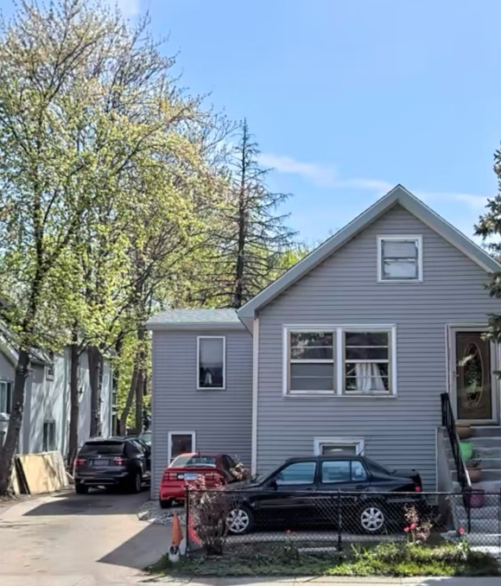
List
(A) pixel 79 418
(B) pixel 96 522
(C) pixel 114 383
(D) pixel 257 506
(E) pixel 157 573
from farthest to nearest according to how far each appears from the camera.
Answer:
(C) pixel 114 383 > (A) pixel 79 418 > (B) pixel 96 522 > (D) pixel 257 506 > (E) pixel 157 573

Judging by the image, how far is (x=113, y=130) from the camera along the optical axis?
23352mm

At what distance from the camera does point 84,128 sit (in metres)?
23.2

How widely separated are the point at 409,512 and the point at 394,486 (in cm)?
123

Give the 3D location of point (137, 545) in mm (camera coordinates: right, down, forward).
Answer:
(-1977, 4434, 14317)

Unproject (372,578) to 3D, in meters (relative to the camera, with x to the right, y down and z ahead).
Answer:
(1.66, 3.88, 10.86)

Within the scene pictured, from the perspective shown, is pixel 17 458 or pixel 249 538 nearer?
pixel 249 538

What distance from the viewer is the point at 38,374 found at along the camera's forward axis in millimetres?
31843

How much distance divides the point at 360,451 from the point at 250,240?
1973 cm

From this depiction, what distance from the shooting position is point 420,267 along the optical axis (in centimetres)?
1858

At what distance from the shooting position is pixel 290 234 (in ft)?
124

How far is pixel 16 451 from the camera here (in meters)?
28.4

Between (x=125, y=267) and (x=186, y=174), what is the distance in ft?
19.9

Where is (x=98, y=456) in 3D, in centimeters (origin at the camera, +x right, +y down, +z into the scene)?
(-448, 482, 2422)

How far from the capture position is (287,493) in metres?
13.4

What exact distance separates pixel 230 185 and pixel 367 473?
75.2 ft

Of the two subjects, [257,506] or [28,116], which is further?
[28,116]

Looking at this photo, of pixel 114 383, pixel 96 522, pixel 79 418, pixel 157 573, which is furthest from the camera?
pixel 114 383

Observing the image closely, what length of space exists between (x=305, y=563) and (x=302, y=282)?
325 inches

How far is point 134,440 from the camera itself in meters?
26.4

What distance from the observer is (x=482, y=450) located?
1629 centimetres

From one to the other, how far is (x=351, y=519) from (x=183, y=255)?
20.1 metres

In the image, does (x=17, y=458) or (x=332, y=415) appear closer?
(x=332, y=415)
